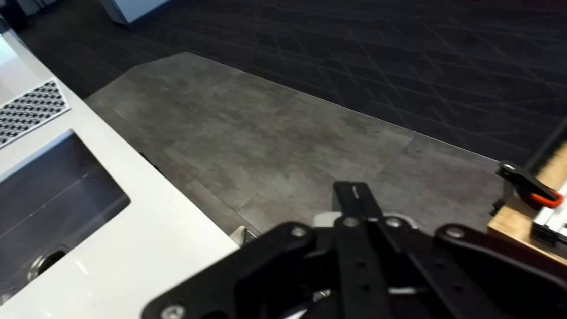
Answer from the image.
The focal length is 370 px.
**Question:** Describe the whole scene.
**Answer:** A white counter with a dark sink and a patterned metal grate is on the left, and black gripper parts fill the bottom centre. Grey flooring meets a darker floor behind it. At the right edge, a black and orange clamp sits on a wooden surface.

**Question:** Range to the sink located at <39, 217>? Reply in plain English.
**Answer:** The sink located at <39, 217> sits about 1.18 metres away.

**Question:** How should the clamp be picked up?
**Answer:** Release it first, then grip its body.

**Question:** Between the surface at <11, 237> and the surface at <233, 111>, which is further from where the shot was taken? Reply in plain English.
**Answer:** That's the surface at <233, 111>.

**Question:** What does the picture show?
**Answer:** It shows a black gripper over a grey floor, between a white counter with a sink and a wooden surface with a clamp.

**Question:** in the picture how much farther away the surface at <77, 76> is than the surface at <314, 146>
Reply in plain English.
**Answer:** by 2.05 metres

